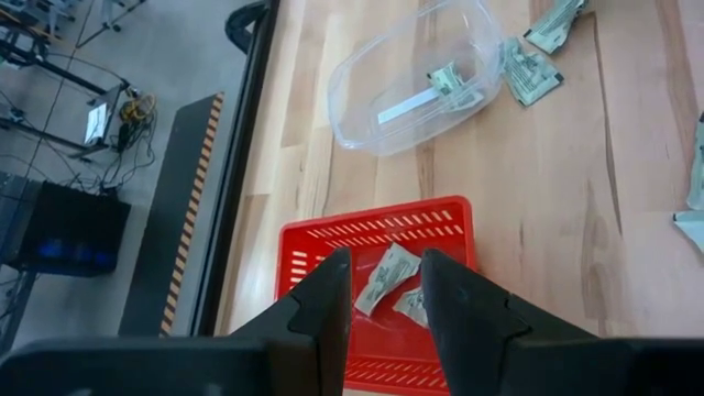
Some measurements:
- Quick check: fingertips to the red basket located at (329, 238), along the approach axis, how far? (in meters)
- 0.166 m
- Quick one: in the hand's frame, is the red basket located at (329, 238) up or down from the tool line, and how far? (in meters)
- 0.071 m down
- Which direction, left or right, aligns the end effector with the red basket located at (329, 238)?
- left
